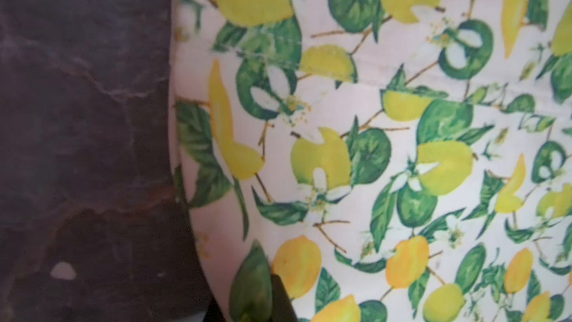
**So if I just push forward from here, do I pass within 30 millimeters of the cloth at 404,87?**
No.

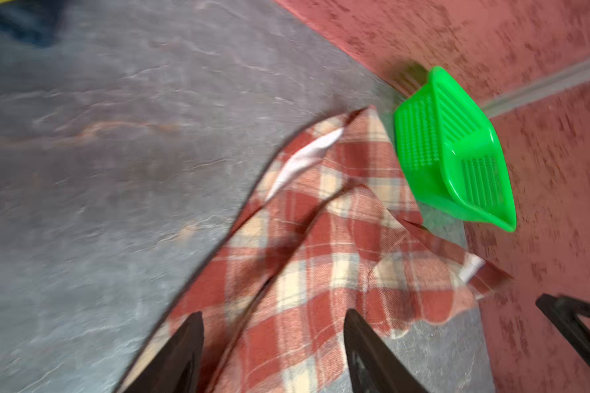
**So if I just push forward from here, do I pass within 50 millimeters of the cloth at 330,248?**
No.

